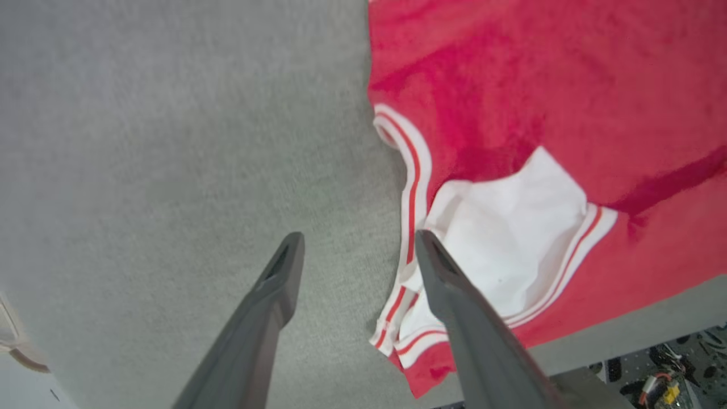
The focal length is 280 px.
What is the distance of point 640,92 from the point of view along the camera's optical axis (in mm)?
164

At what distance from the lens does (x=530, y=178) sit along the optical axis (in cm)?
16.9

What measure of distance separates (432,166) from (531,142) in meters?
0.066

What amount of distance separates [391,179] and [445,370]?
0.515 ft

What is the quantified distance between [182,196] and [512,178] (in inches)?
8.30

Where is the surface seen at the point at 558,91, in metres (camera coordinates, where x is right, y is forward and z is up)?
(0.126, 0.164, 0.065)

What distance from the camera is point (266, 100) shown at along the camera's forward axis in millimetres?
163

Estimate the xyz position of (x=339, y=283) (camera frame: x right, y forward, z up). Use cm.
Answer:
(-1.2, 19.1, -6.1)

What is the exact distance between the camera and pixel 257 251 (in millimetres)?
182

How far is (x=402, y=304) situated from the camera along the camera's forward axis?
0.193 metres

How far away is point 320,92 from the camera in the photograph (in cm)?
16.2

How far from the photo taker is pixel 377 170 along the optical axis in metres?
0.173

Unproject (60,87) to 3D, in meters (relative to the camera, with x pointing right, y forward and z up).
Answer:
(-0.190, 0.168, 0.070)

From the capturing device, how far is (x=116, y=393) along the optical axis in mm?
215

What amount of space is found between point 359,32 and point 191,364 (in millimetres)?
264

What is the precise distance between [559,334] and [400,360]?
0.421 feet

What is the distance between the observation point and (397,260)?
19.1cm
